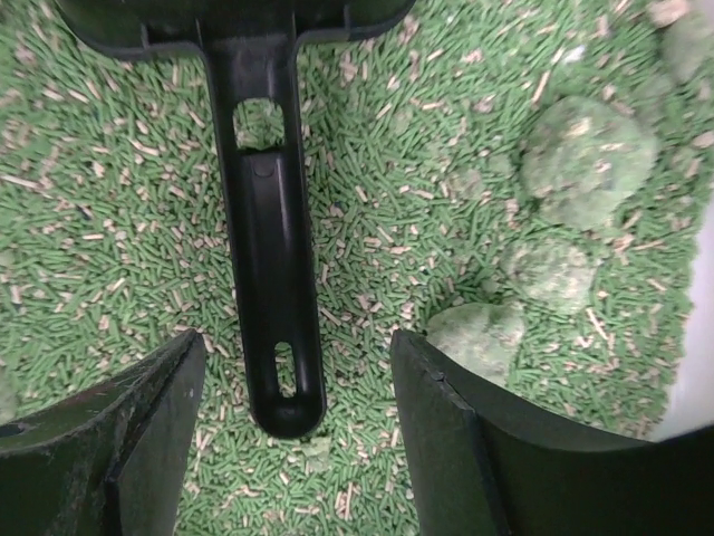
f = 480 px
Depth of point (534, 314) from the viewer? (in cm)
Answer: 17.7 cm.
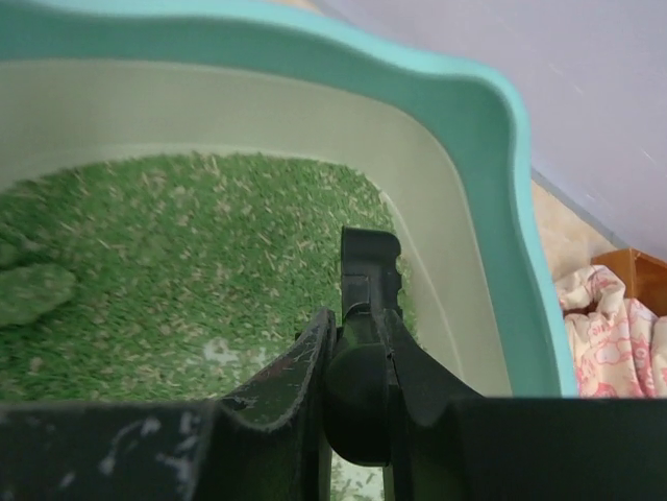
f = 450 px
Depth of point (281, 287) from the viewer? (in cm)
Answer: 33.4 cm.
